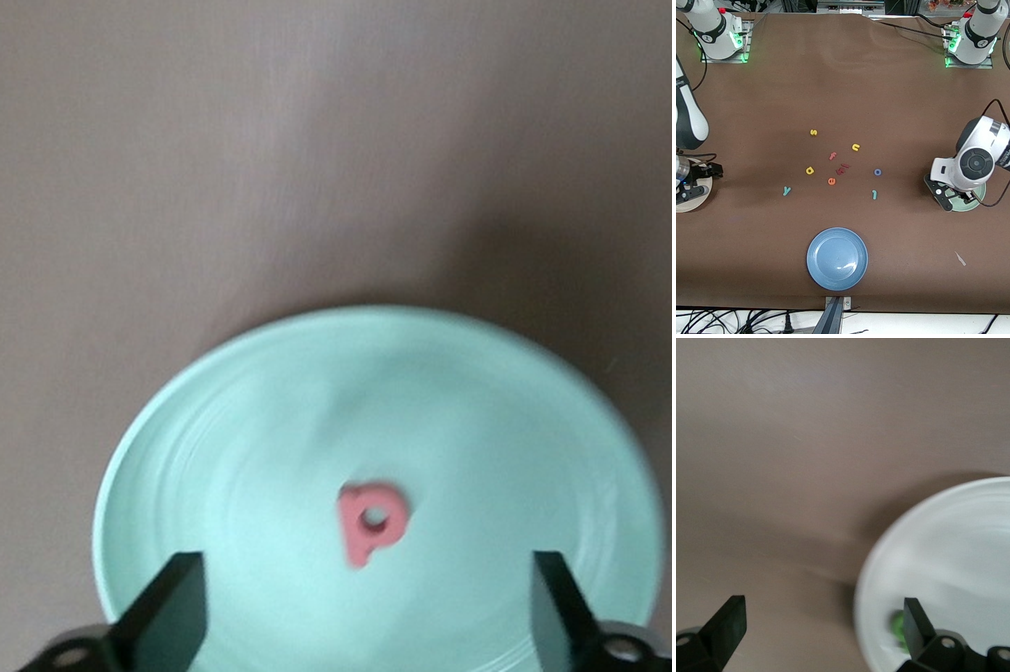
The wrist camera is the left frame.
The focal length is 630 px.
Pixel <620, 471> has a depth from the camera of 20 cm.
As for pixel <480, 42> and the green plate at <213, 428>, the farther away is the green plate at <213, 428>.
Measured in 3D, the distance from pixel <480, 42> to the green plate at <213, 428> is 15 cm.
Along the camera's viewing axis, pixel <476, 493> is 23 cm out.
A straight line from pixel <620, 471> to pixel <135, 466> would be 16 cm long.
